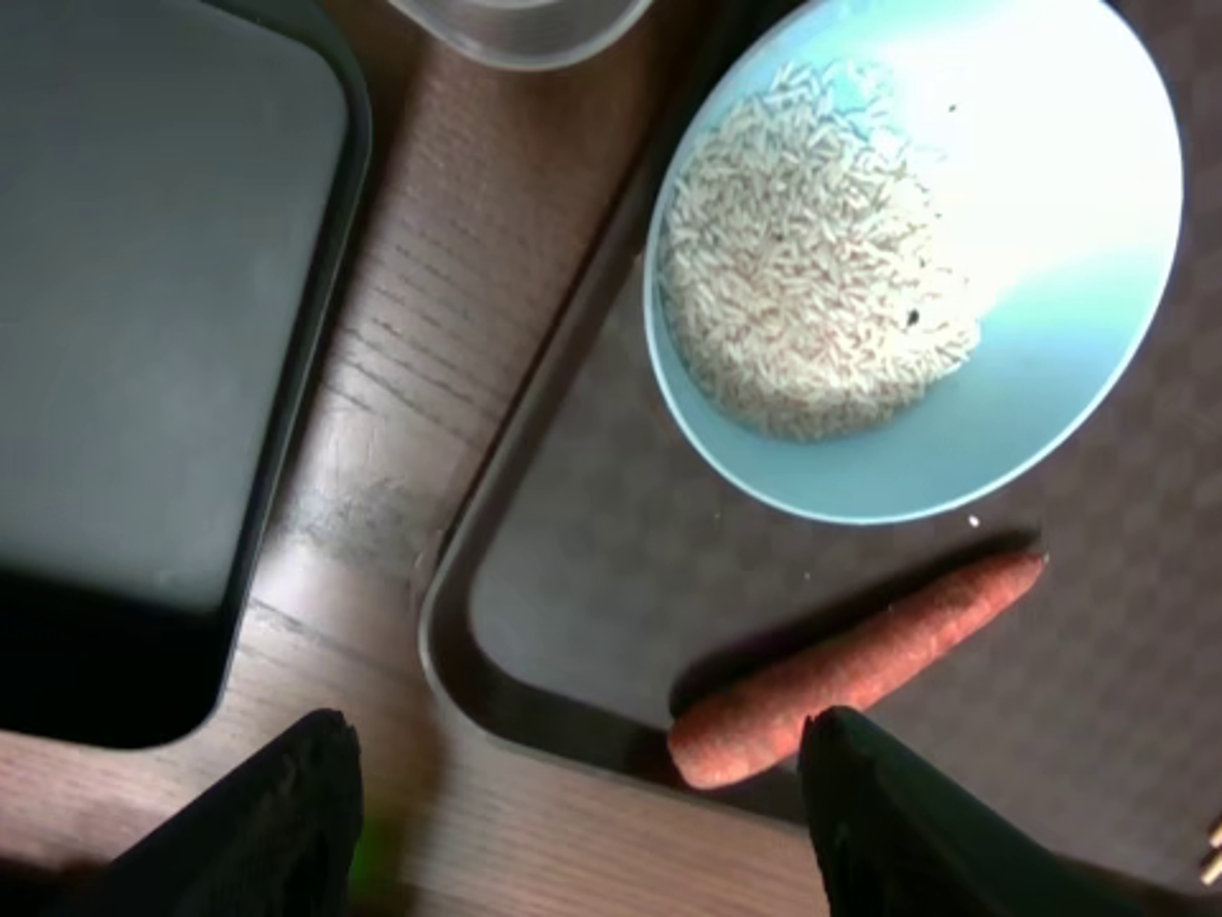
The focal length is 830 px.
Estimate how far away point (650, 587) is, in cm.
25.7
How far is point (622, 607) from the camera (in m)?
0.26
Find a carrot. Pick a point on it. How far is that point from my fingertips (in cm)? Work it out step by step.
Where the fingertips would meet: pixel (565, 752), depth ~ 9.5 cm
Carrot: pixel (734, 734), depth ~ 25.4 cm
Ahead = object depth - fingertip depth = 25.4 - 9.5 = 15.9 cm
Right of the fingertips ~ 5.0 cm
Down from the fingertips ~ 5.1 cm
Straight-line distance = sqrt(ahead**2 + right**2 + down**2) = sqrt(15.9**2 + 5.0**2 + 5.1**2) = 17.4 cm
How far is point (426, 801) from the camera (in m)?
0.28
